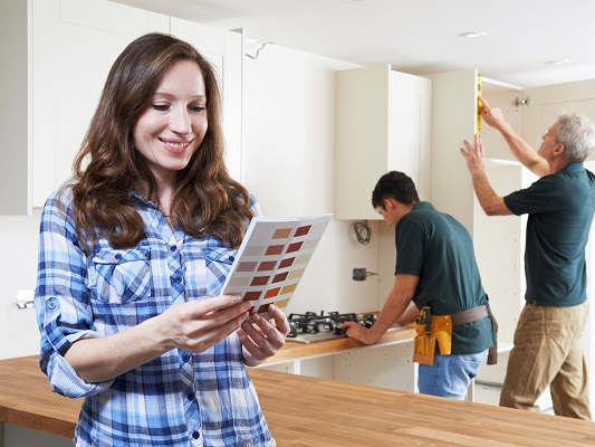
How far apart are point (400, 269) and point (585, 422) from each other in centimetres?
172

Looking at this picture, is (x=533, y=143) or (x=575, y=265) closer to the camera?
(x=575, y=265)

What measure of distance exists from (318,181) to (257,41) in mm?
902

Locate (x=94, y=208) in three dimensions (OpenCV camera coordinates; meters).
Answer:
(-0.34, -0.02, 1.40)

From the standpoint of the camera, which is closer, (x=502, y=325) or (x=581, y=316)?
(x=581, y=316)

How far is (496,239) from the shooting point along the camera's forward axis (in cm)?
539

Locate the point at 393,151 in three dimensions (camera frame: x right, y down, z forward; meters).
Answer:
(0.54, -0.40, 4.72)

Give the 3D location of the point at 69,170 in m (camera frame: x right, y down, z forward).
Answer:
(-0.84, -0.20, 3.11)

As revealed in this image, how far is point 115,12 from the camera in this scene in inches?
126

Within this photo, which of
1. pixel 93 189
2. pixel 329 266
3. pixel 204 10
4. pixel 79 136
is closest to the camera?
pixel 93 189

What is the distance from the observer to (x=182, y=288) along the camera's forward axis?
1.43 meters

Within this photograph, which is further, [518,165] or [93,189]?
[518,165]

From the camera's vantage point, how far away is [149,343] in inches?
50.0

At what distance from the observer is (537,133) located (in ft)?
16.5

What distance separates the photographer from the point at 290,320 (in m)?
4.37

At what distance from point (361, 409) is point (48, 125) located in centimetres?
156

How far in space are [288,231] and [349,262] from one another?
3784mm

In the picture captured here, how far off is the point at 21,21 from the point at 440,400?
1903mm

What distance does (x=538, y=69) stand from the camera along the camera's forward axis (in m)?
5.17

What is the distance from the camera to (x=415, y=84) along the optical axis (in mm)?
4885

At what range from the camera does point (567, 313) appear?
3.92m

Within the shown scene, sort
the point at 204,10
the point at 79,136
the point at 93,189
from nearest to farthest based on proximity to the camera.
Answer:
the point at 93,189
the point at 79,136
the point at 204,10

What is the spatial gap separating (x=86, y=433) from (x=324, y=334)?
262cm
